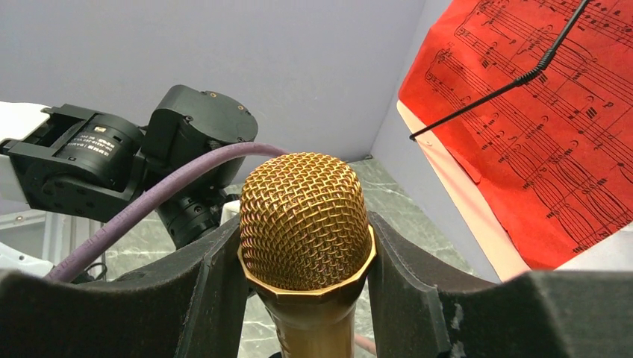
Depth estimate for the spot at pixel x=331, y=119, please. Tell me briefly.

Maybe 0.841 m.

State how much farther from the camera the spot at pixel x=393, y=24 is than the spot at pixel x=280, y=312. Answer in a sentence.

Depth difference is 0.632 m.

What distance is the spot at pixel x=214, y=143 from the camera at? Answer in a sentence.

Its depth is about 0.212 m.

